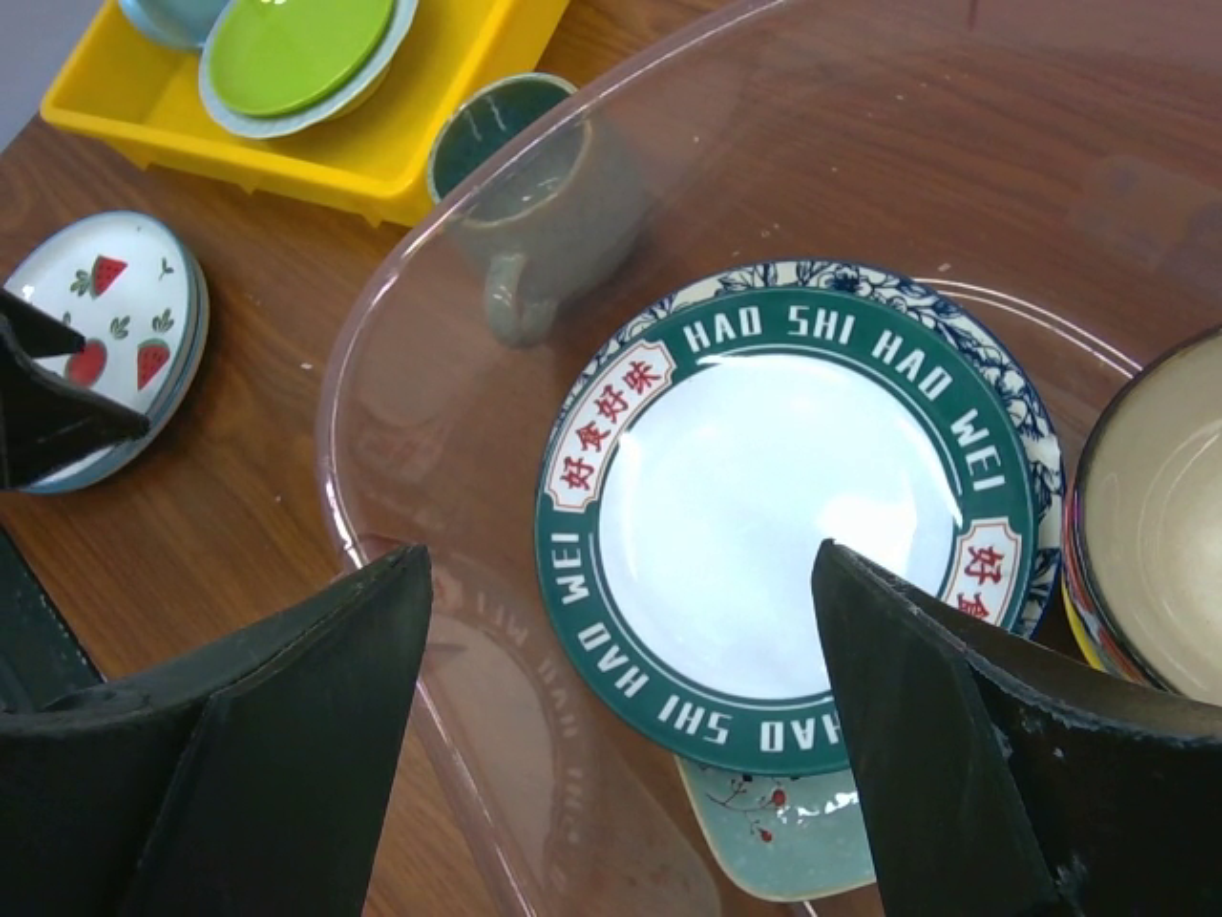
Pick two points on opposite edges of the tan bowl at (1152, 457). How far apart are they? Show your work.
True size ≈ 8.8 cm
Edges: (1149, 365), (1149, 669)
Apparent size = 669 − 365 = 304 px
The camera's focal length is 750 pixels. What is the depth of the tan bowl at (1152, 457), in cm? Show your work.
Depth = focal length × true size / apparent size = 750 × 8.8 / 304 = 21.7 cm
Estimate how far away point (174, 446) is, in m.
0.498
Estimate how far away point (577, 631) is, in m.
0.317
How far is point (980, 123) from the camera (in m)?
0.392
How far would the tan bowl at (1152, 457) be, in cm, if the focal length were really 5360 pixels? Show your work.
Depth = focal length × true size / apparent size = 5360 × 8.8 / 304 = 155.2 cm
